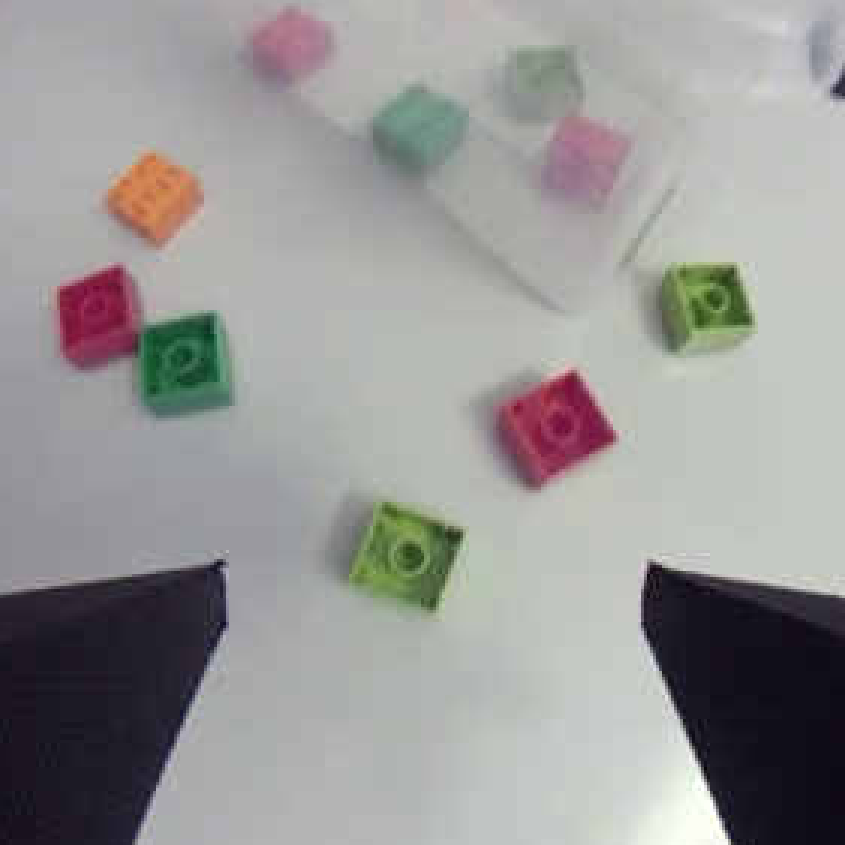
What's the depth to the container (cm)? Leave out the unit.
18.6
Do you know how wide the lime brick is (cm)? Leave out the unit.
3.2
